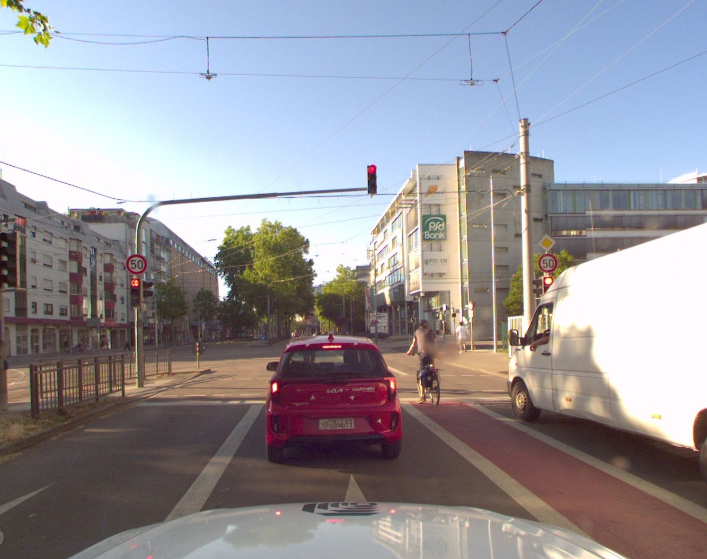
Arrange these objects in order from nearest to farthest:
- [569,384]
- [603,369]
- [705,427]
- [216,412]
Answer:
[705,427] < [603,369] < [569,384] < [216,412]

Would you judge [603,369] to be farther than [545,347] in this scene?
No

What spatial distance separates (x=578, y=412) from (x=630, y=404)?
113 centimetres

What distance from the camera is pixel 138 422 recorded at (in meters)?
7.61

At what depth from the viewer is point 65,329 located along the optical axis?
181ft

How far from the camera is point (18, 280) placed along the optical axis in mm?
8784

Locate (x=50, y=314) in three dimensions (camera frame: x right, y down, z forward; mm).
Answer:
(-35482, 4000, 52022)

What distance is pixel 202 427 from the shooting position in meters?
7.13

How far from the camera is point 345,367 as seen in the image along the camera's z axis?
5236mm

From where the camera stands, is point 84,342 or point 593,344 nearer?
point 593,344

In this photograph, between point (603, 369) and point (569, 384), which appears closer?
point (603, 369)

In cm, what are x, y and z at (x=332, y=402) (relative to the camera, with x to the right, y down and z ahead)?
(-24, 138, 508)

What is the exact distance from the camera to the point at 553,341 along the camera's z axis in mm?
6855

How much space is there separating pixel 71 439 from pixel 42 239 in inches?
2214

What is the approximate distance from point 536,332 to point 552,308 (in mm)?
1012

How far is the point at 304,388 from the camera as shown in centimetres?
510

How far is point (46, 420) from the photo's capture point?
7278mm

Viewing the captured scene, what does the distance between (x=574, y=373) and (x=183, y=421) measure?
20.5 ft

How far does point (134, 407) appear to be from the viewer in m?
9.14

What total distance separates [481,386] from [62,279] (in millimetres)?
58251

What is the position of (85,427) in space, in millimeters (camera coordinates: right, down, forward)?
(-4441, 2417, 7198)

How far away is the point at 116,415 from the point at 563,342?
7.80 meters

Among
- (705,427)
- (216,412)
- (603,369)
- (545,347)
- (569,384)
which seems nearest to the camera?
(705,427)
